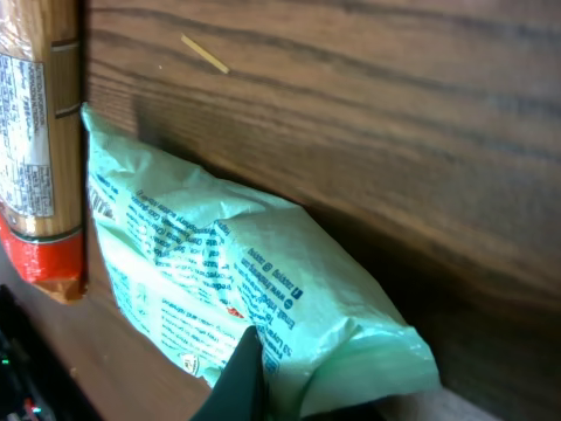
How far back from the lens is the spot at pixel (531, 176)? Report lengths in centimetres. No need to be exact. Spell it out.

six centimetres

Along the viewing direction, how far away is the spot at pixel (303, 261)? Report lengths in centimetres. No need to be exact. Spell it out.

eight centimetres

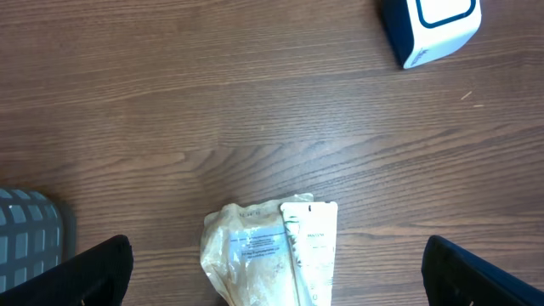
How far back from the lens is the spot at pixel (474, 158)? Report lengths in centimetres. No need to be exact. Spell it out.

thirty-seven centimetres

Along the viewing direction, how far away is the spot at pixel (38, 209)? Report lengths in centimetres. No need to be exact. Spell it out.

twenty-nine centimetres

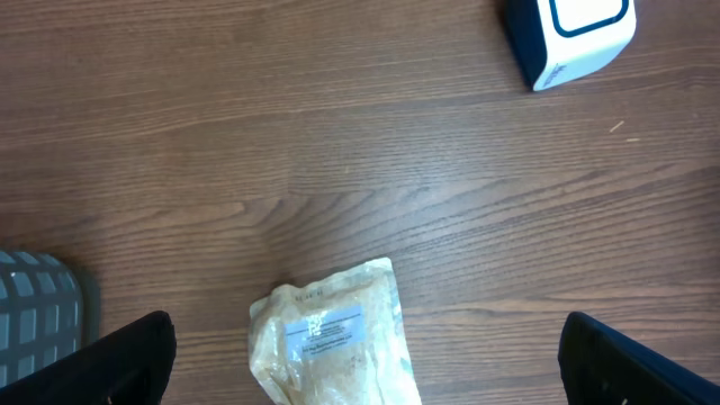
How far back from the lens is the spot at pixel (348, 287)? Report lengths in centimetres. No need to be exact. Spell it out.

thirty-five centimetres

Along the viewing direction, how far away is the spot at pixel (266, 143)? Report lengths in centimetres. No need to be exact. Spell it out.

thirty-seven centimetres

